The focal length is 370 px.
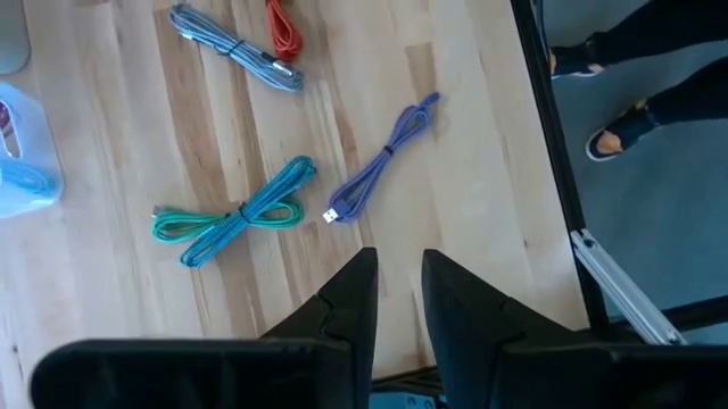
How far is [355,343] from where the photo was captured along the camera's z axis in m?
0.061

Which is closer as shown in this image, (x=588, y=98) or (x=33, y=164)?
(x=33, y=164)

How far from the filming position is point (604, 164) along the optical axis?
127.6cm

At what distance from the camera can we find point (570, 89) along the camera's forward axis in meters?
1.292

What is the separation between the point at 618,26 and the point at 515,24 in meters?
0.998

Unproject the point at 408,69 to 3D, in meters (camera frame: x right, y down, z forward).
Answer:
(0.048, -0.156, 0.416)

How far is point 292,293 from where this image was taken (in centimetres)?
39.7

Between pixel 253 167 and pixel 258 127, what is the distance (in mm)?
45

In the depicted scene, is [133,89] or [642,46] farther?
[642,46]

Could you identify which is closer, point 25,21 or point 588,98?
point 25,21

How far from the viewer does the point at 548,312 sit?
1.329ft

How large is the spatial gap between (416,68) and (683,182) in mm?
1366

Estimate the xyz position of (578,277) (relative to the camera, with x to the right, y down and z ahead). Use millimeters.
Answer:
(237, 78, 408)

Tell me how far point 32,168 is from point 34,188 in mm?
20

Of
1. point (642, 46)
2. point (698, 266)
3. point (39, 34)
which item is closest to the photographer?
point (39, 34)

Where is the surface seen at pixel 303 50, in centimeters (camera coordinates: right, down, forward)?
(-7.1, -17.7, 41.3)

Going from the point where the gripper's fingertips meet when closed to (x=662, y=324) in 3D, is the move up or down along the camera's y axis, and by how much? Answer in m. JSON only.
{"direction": "down", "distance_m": 0.084}

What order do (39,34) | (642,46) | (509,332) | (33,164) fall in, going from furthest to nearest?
(642,46), (39,34), (33,164), (509,332)

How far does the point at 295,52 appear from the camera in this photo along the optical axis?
0.404 m

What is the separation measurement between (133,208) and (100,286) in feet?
0.296

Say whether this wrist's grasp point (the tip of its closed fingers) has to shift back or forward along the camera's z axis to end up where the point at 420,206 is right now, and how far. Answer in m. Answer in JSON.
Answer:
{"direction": "forward", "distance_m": 0.298}

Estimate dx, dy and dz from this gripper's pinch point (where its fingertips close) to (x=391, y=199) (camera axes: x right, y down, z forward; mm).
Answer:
(18, -28, 297)

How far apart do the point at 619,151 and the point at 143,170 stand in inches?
54.64

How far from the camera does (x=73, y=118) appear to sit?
1.313 feet

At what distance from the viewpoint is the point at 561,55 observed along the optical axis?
4.097 feet

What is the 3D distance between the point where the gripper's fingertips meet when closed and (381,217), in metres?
0.296

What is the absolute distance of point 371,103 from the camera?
41.2 cm
